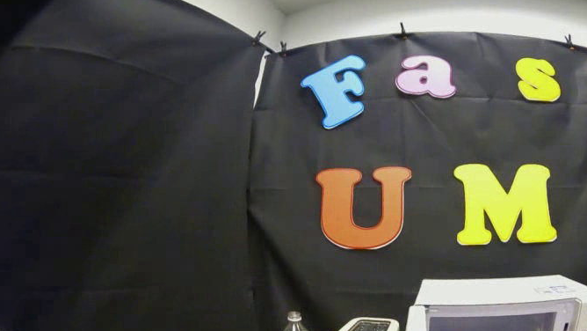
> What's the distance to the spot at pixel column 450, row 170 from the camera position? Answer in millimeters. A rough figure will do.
Looking through the camera, the spot at pixel column 450, row 170 is about 773 millimeters away.
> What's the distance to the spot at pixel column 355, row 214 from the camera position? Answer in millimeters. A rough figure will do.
Looking through the camera, the spot at pixel column 355, row 214 is about 827 millimeters away.
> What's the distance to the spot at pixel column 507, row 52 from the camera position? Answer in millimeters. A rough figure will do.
Looking through the camera, the spot at pixel column 507, row 52 is about 810 millimeters away.
